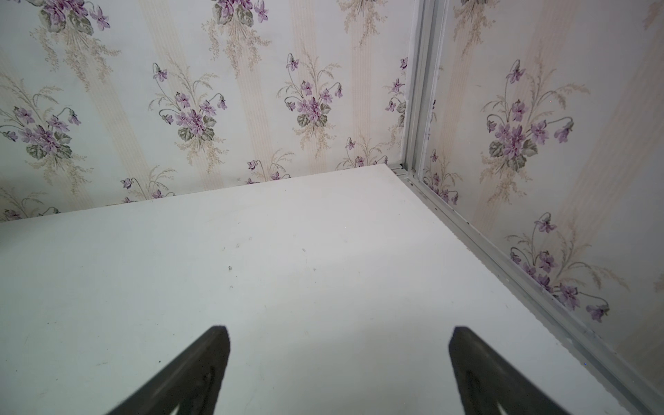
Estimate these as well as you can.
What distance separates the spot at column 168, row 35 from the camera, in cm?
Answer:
roughly 35.5 centimetres
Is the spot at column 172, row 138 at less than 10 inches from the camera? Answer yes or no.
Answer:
no
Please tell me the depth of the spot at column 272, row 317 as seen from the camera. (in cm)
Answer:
roughly 23.1 centimetres
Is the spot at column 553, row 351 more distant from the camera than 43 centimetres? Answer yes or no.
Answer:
no
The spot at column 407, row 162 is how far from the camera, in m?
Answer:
roughly 0.539 metres
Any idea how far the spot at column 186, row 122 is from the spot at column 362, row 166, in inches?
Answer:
roughly 14.0 inches
